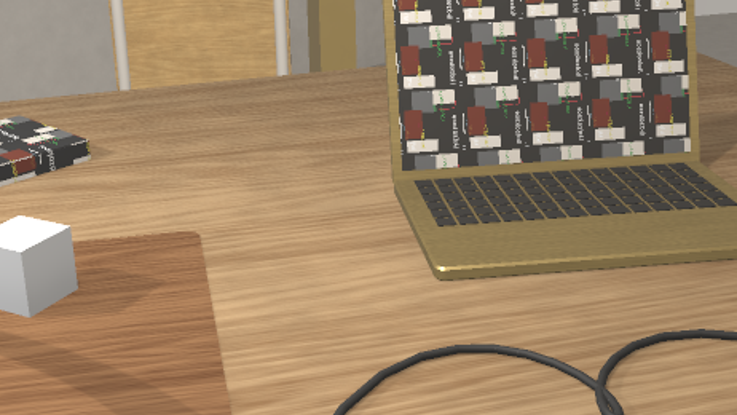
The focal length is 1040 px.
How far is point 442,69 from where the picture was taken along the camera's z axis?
99.1 centimetres

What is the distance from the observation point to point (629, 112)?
40.15 inches

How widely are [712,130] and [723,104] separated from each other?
0.106 m

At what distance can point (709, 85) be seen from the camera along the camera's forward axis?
133.0cm

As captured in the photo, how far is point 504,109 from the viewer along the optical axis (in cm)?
100.3

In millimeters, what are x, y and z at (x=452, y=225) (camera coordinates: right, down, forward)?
(70, 15, 893)

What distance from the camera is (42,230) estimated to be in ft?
2.583

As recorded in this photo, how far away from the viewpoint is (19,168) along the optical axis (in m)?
1.047

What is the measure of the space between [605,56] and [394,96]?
0.207 meters

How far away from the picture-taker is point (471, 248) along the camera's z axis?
84.9cm

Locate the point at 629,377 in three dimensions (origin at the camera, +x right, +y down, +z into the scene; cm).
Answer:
(16.7, 10.8, 68.7)

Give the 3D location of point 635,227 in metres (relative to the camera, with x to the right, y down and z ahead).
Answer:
(0.221, 0.016, 0.884)

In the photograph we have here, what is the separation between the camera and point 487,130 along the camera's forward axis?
1.003m

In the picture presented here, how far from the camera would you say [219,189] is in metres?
1.018
